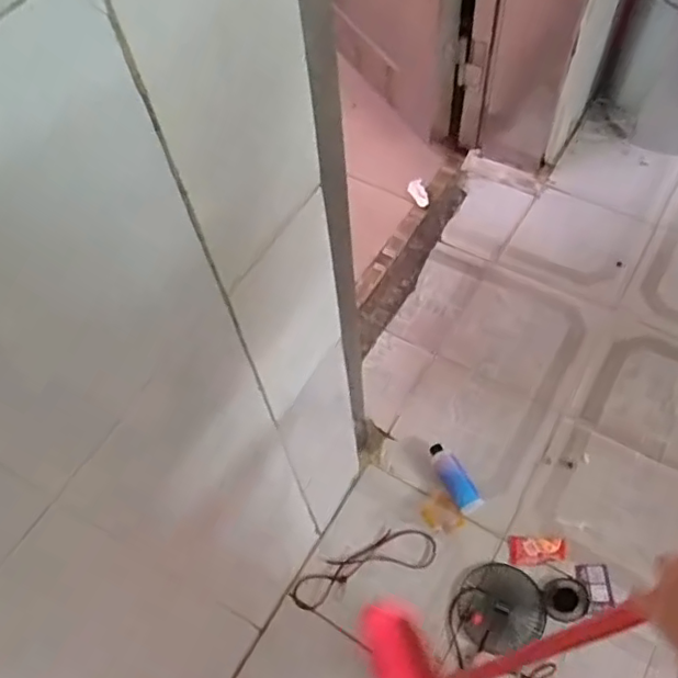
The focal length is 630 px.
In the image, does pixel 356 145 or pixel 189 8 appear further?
pixel 356 145

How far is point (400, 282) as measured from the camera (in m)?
1.510

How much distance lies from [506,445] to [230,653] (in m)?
0.647

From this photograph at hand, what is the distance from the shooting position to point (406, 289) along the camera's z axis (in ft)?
4.947

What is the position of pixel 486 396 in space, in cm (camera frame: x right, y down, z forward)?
(32.0, 12.5, 136.2)

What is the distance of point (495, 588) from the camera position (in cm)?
115.8

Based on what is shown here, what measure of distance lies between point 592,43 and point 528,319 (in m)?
0.643

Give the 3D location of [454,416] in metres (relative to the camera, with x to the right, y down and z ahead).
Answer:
(0.244, 0.163, 1.321)

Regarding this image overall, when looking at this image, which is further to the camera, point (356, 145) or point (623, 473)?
point (356, 145)

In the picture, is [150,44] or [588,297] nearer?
[150,44]

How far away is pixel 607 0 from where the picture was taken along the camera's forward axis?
130.0 centimetres

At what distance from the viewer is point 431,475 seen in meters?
1.260

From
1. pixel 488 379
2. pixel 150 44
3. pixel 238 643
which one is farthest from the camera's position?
pixel 488 379

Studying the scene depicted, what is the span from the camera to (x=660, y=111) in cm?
165.1

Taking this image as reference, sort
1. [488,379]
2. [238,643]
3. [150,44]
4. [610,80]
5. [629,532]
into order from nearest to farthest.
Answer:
[150,44] < [238,643] < [629,532] < [488,379] < [610,80]

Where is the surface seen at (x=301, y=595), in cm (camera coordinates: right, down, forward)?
(-7.0, 47.4, 116.1)

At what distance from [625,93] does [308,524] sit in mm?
1323

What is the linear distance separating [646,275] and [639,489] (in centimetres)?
62.9

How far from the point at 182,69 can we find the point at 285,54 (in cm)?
8.2

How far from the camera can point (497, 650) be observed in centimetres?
110.9

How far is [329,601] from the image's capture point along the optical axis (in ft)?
3.797

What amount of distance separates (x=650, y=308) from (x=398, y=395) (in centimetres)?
61.0

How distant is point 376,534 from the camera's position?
3.985 feet
